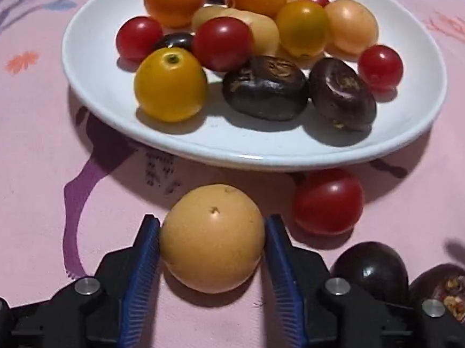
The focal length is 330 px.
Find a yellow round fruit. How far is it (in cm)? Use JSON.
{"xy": [211, 234], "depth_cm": 10.5}
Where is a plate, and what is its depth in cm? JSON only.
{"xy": [220, 137], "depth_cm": 16.4}
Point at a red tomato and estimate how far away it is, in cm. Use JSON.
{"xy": [330, 198], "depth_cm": 12.3}
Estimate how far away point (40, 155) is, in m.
0.173
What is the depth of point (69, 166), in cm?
16.7
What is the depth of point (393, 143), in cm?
12.3
